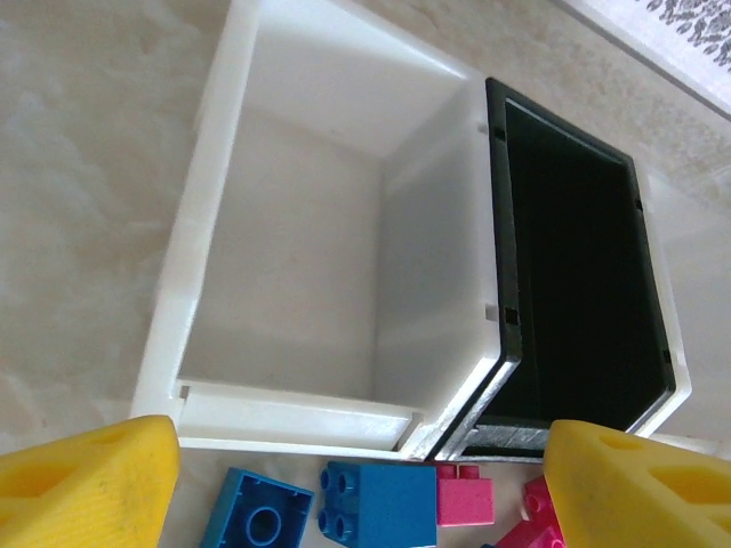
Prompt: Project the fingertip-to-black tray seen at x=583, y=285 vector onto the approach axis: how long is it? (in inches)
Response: 6.9 inches.

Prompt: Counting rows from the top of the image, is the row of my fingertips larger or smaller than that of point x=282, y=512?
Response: Smaller.

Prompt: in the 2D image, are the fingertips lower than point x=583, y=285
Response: Yes.

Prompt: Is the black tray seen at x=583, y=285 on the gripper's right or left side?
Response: Right!

